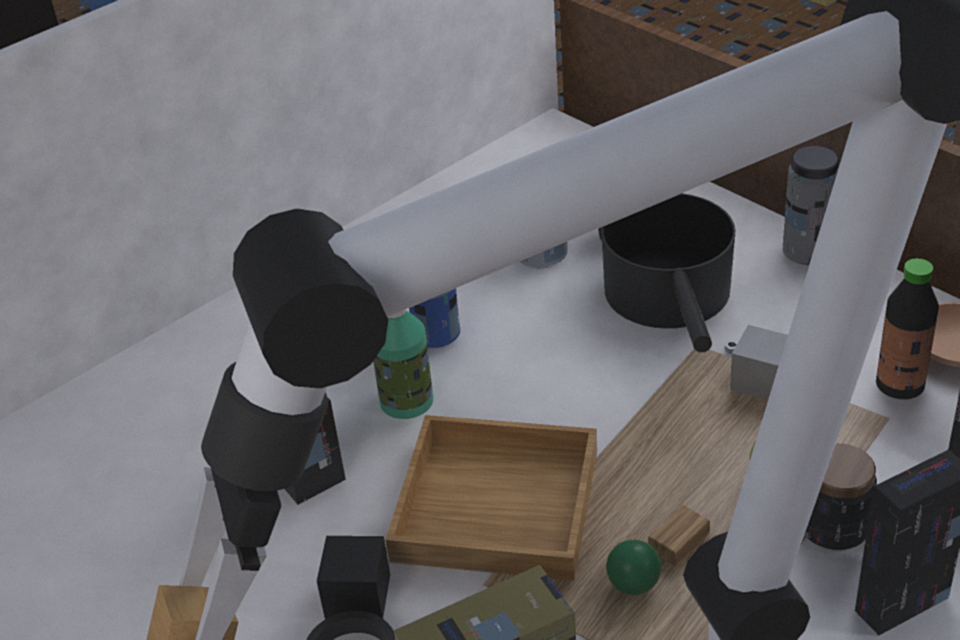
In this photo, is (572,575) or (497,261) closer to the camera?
(497,261)

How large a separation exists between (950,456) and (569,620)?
1.285ft

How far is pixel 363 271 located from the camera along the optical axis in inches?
33.68

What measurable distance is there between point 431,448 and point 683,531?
12.61 inches

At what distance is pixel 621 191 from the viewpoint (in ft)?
2.881

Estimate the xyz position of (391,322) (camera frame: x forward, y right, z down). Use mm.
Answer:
(1607, -102, 3)

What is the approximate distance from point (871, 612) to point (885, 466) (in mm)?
230

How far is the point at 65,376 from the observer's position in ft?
5.812

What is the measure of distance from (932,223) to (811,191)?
0.566 ft

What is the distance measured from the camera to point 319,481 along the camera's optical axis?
1582mm

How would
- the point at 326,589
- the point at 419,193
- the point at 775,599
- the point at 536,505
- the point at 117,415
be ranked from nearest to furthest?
the point at 775,599 < the point at 326,589 < the point at 536,505 < the point at 117,415 < the point at 419,193

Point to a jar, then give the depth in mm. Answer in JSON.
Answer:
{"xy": [807, 200], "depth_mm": 1784}

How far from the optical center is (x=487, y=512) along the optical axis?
1.545m

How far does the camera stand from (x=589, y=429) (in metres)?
1.589

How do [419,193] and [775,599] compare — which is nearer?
[775,599]

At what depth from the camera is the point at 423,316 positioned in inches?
68.47

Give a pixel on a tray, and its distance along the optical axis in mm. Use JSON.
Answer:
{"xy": [494, 497], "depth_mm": 1562}

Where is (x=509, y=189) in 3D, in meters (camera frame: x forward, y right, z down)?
(0.869, 0.018, -0.081)

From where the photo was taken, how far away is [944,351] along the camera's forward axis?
169.7 cm
